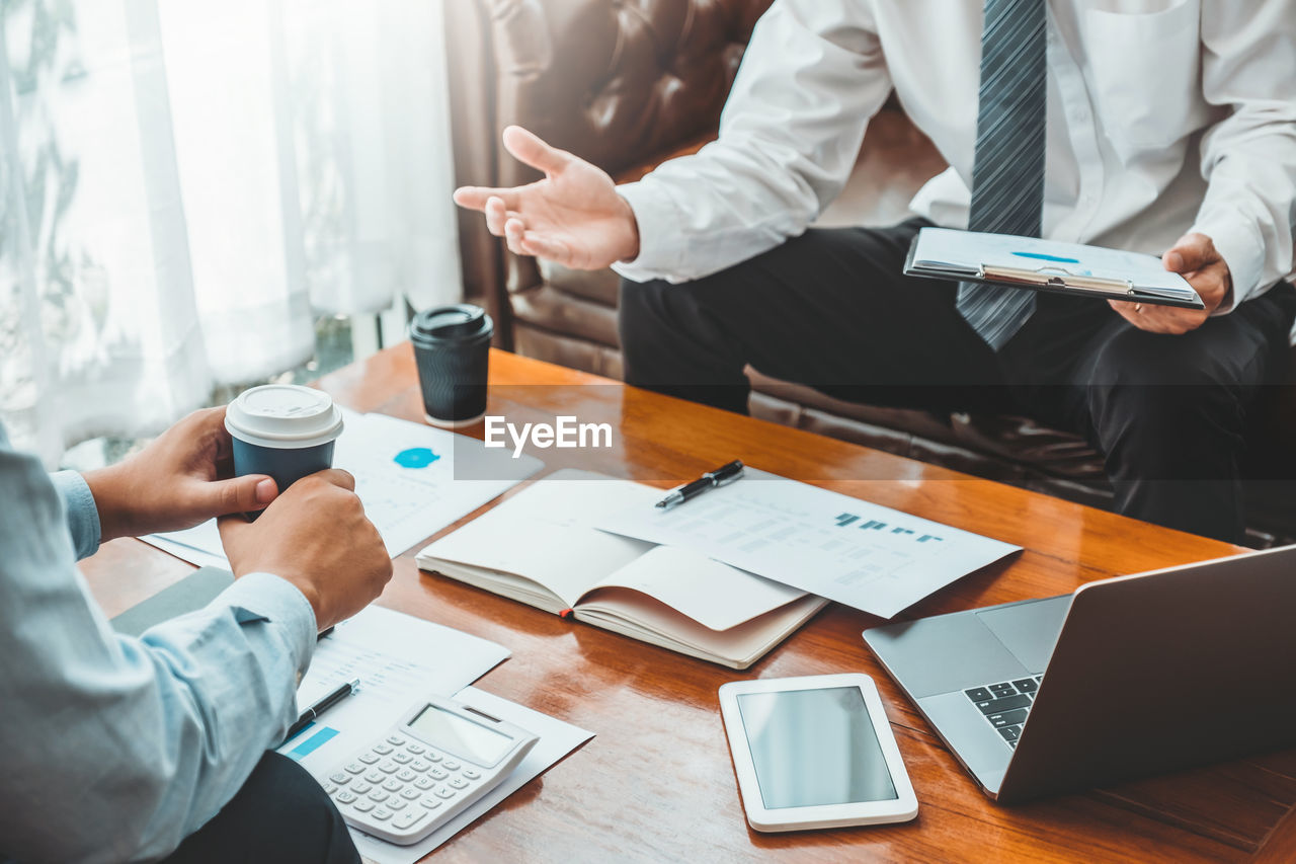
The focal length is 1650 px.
estimated 3D distance, the financial report paper at (818, 541) to the open notebook at (620, 571): 19 centimetres
the white calculator at (426, 770) to the white tablet at (814, 754) dist: 28 centimetres
camera-to-open notebook at (620, 571) distance: 139 centimetres
the white calculator at (426, 770) distance to camera: 119 centimetres
the white tablet at (814, 754) camera distance: 122 centimetres
extra depth of pixel (1036, 110) over pixel (849, 683): 65 centimetres
the financial report paper at (818, 541) camera distance: 147 centimetres
